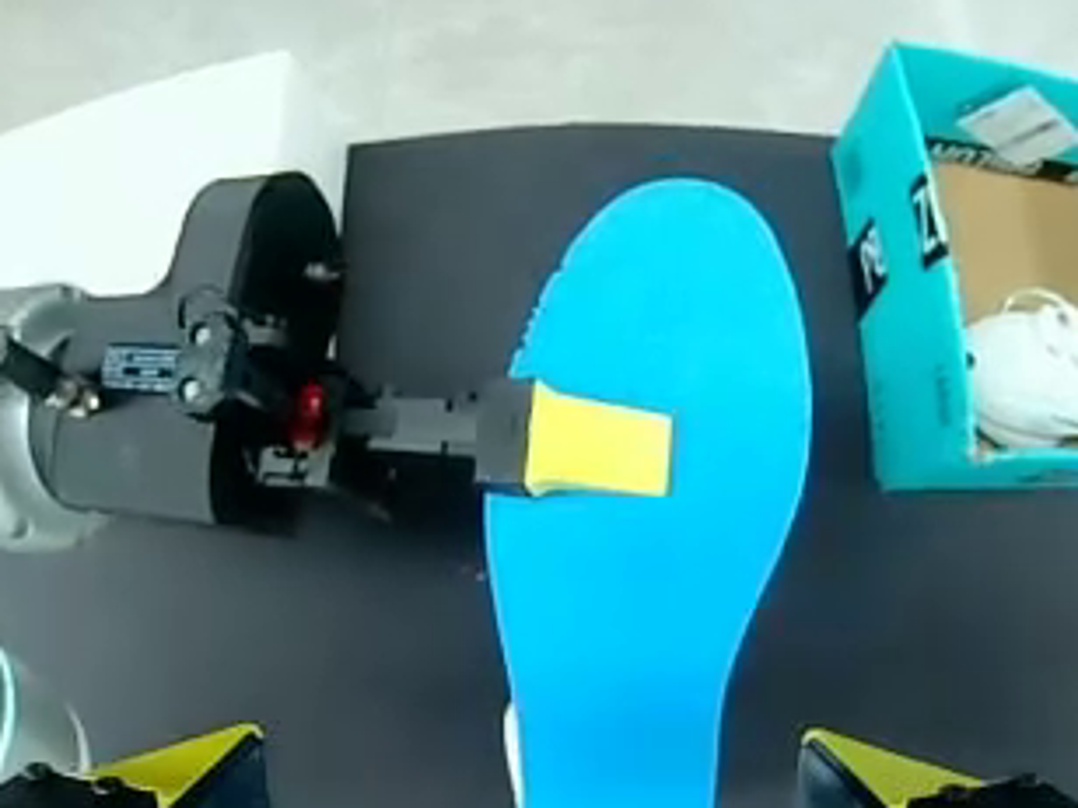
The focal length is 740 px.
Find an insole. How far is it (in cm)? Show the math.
Position in the image: (666, 313)
Edges: (487, 558), (752, 606)
Size in pixels = √((752 - 487)² + (606 - 558)²) = 269 px
True size ≈ 7.5 cm
Distance from the camera = focal length × true size / size in pixels = 740 × 7.5 / 269 = 20.6 cm
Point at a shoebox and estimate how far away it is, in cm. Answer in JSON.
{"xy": [995, 180], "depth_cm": 52.3}
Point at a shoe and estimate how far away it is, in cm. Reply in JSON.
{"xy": [1048, 376], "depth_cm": 43.4}
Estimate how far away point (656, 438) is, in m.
0.197
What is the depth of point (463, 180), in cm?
56.7
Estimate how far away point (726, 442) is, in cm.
20.1
